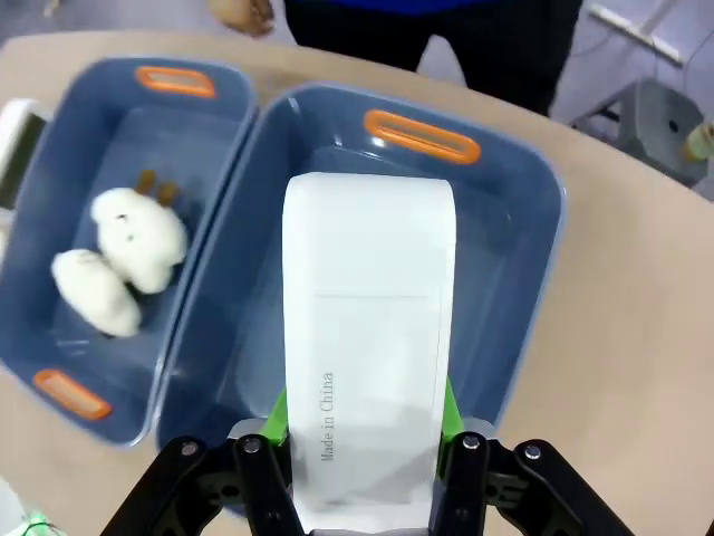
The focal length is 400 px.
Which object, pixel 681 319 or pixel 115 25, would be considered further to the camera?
pixel 115 25

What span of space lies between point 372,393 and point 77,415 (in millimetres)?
261

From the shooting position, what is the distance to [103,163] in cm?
33.7

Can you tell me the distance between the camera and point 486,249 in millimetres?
302

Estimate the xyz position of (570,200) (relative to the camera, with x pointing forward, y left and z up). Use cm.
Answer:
(30.8, -18.0, 6.4)

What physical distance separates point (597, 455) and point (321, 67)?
42.7cm

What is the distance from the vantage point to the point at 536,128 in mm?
314

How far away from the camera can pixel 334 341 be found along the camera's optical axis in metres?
0.10

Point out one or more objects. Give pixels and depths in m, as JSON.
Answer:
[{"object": "digital clock", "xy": [369, 279], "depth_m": 0.101}, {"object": "basket", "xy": [507, 262], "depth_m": 0.294}]

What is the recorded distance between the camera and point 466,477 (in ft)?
0.29

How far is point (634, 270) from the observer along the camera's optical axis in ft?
0.98

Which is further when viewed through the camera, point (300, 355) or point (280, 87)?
point (280, 87)

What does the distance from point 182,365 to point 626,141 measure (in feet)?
3.17

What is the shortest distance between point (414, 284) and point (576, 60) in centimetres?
139.3

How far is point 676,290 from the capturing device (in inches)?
11.49

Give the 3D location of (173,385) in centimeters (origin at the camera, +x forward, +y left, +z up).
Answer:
(23.1, 11.7, -6.9)

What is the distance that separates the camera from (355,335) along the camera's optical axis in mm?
104

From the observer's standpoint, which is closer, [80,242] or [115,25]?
[80,242]
